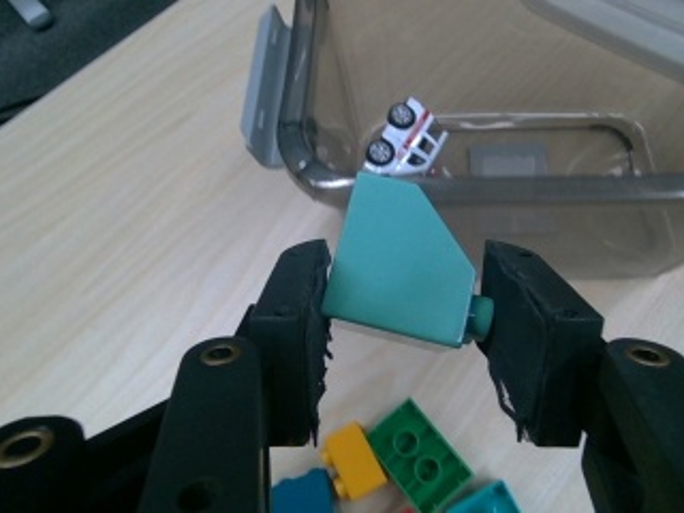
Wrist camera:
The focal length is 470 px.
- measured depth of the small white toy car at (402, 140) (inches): 10.9
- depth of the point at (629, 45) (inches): 13.2
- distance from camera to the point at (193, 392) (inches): 2.5
